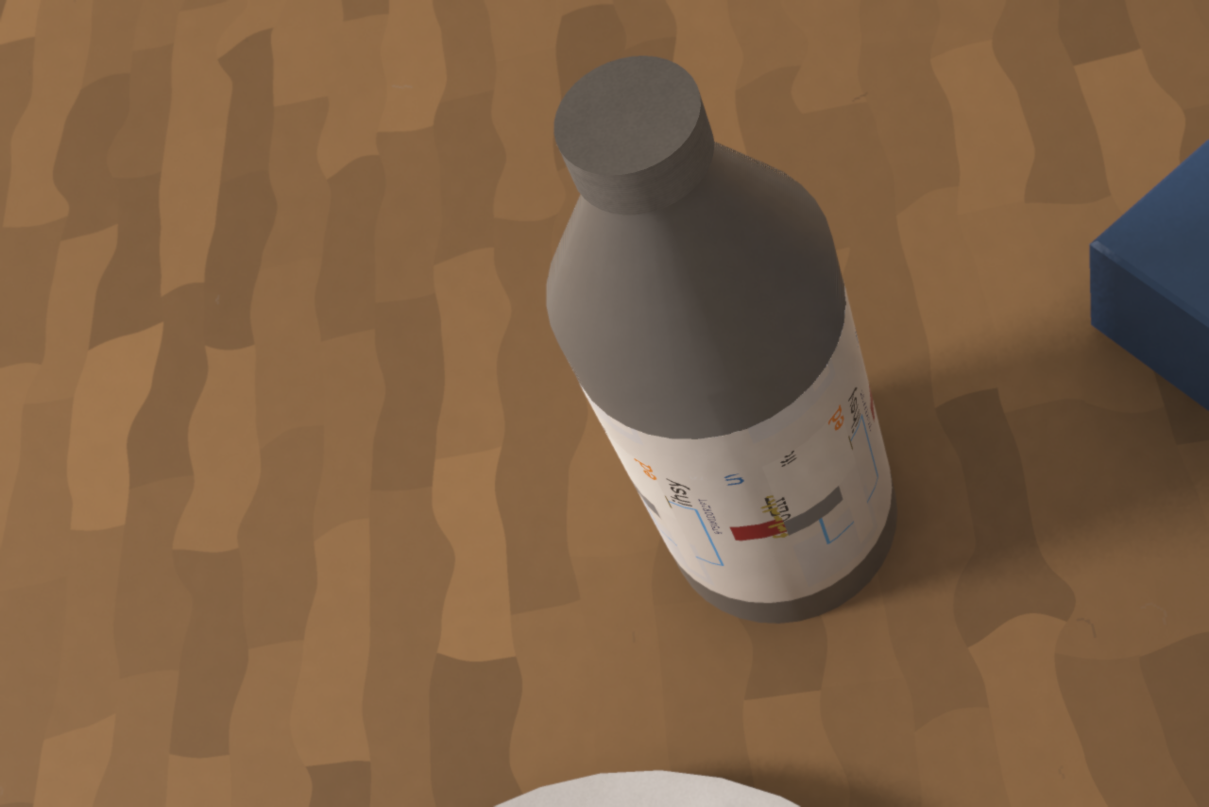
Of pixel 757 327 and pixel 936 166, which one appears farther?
pixel 936 166

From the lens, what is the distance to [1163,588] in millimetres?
431

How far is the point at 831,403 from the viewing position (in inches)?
14.83

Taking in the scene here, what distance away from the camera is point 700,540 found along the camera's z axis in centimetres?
41.5

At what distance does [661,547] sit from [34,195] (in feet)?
0.995

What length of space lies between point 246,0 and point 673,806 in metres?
0.384

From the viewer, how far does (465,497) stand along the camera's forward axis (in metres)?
0.503

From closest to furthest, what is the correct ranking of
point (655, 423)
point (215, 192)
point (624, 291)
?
1. point (624, 291)
2. point (655, 423)
3. point (215, 192)

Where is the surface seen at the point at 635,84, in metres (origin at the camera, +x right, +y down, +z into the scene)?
(0.006, -0.064, 0.323)

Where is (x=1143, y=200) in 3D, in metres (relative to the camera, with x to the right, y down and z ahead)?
(0.147, -0.055, 0.441)

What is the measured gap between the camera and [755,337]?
13.54 inches

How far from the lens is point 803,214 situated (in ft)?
1.163

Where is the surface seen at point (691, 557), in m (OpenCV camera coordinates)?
(0.023, 0.041, 0.432)

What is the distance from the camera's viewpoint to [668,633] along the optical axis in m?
0.462

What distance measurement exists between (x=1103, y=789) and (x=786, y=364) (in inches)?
5.86

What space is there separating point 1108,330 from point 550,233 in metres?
0.185

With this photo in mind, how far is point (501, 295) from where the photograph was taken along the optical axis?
1.768ft

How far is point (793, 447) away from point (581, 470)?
13.1 centimetres

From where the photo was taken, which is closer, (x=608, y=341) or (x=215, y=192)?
(x=608, y=341)

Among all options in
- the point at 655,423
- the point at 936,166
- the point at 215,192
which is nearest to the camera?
the point at 655,423

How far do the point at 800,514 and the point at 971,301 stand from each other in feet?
0.402

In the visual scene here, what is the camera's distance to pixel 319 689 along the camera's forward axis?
482mm
